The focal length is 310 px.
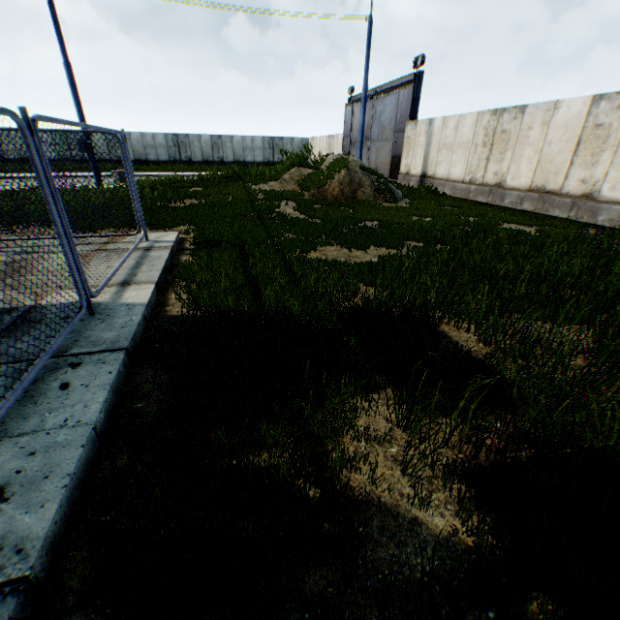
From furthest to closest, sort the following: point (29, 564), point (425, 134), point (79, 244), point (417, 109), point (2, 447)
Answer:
1. point (417, 109)
2. point (425, 134)
3. point (79, 244)
4. point (2, 447)
5. point (29, 564)

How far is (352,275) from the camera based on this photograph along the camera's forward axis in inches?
212

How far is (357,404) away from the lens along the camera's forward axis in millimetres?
2867

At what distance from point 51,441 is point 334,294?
358 cm

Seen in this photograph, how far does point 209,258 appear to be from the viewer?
19.8 feet

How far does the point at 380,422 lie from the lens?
268cm

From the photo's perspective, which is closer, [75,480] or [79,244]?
[75,480]

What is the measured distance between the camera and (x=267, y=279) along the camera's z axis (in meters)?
5.22

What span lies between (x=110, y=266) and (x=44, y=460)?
4.23 metres

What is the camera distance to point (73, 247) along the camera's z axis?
3541 millimetres

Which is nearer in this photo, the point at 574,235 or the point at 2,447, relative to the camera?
the point at 2,447

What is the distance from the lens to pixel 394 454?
240 centimetres

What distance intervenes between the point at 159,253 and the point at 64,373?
3872 mm

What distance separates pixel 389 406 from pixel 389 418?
18 centimetres

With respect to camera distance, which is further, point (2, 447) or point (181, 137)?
point (181, 137)

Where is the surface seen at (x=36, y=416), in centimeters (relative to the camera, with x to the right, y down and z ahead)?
(-216, 84, 245)

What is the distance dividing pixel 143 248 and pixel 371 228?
586 cm

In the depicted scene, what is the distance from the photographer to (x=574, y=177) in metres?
10.4

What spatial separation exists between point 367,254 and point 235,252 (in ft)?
9.55

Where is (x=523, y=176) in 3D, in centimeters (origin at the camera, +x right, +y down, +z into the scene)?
(836, -521, 1213)

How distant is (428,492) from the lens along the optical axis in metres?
2.13

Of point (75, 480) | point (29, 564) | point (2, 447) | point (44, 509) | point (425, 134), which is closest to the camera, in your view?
point (29, 564)

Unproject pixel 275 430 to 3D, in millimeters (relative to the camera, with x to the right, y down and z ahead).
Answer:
(-264, 925, 2377)
